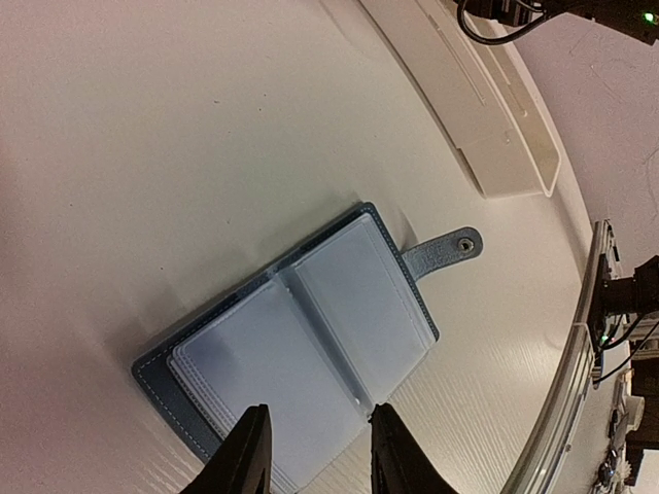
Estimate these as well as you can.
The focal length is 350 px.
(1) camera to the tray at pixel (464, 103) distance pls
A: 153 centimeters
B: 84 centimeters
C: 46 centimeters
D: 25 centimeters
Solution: D
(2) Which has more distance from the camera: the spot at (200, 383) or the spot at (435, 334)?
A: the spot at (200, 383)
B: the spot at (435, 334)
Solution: B
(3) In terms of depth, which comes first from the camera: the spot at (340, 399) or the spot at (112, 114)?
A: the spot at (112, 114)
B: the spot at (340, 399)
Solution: A
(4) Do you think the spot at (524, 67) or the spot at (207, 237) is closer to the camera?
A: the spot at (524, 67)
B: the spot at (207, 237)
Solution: B
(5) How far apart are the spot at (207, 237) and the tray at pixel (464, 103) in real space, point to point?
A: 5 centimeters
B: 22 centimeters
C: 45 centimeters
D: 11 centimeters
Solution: B
